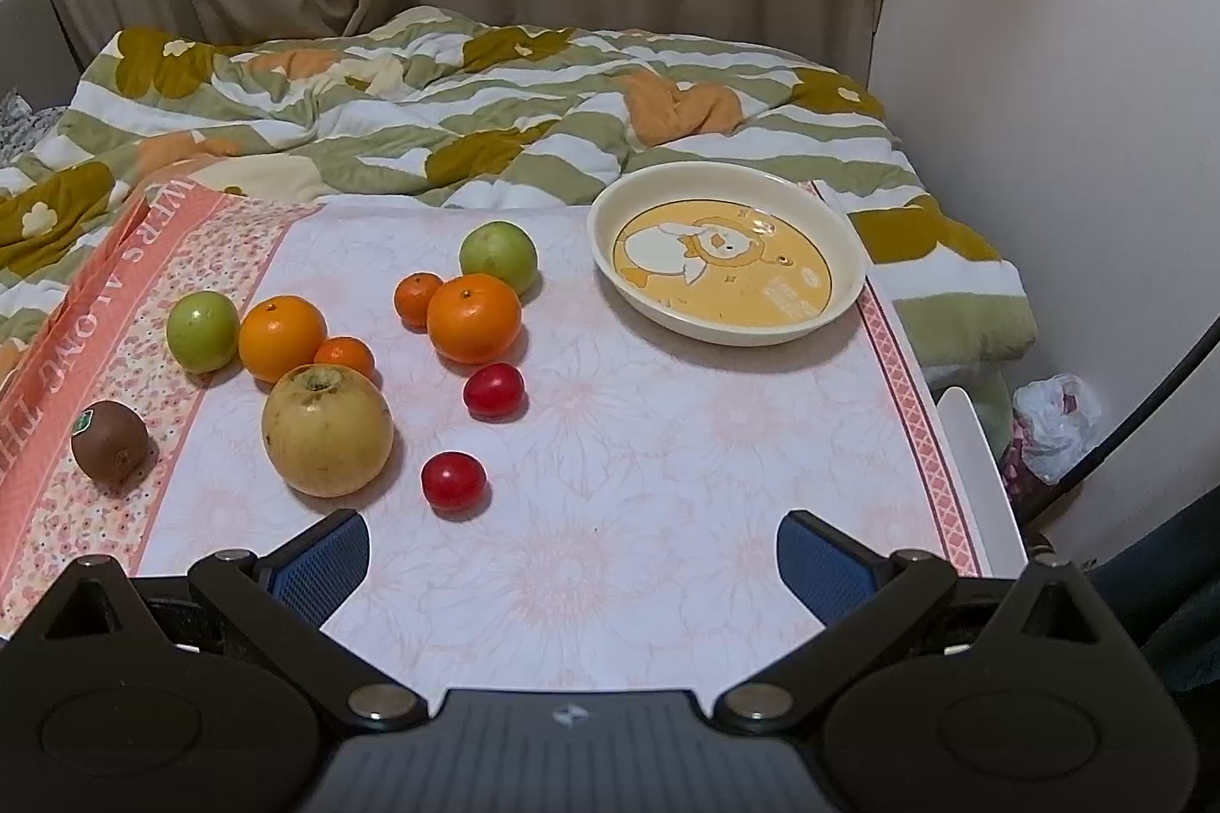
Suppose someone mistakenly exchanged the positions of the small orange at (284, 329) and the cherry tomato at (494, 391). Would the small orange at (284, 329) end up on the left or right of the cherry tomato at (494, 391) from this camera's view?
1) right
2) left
1

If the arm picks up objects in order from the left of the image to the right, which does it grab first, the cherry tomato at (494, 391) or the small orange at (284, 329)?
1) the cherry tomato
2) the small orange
2

